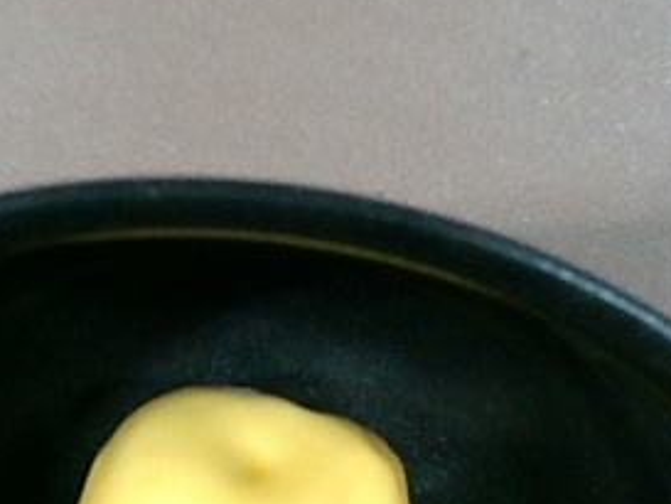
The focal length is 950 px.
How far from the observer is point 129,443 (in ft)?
0.456

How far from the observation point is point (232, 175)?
0.174 meters

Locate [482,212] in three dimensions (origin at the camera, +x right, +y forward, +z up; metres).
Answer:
(0.027, 0.173, 0.007)

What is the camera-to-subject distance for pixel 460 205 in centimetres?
17.3

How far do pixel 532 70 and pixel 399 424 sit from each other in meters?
0.068

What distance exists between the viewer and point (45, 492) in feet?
0.554

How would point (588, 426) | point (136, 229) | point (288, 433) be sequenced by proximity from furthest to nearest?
point (588, 426) → point (288, 433) → point (136, 229)

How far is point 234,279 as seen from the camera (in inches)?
6.53

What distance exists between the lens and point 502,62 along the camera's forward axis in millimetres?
172

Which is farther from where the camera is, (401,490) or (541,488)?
(541,488)

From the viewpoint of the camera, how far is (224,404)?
14.2 cm

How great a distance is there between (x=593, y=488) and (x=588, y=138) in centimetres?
6.3

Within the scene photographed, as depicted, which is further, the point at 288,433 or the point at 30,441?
the point at 30,441

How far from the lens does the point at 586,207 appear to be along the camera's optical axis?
174mm

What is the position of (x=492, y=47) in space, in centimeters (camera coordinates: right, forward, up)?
(2.8, 17.1, 3.6)

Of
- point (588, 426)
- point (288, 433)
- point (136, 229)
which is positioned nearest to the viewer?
point (136, 229)

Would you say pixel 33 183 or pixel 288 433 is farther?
pixel 33 183

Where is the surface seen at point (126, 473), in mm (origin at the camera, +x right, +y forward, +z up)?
(-30, 135, -32)

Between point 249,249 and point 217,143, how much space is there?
2.1 cm

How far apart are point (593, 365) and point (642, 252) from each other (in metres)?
0.026

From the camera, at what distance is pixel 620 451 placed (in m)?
0.164

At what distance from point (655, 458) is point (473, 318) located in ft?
0.126

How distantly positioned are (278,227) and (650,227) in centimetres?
10.1
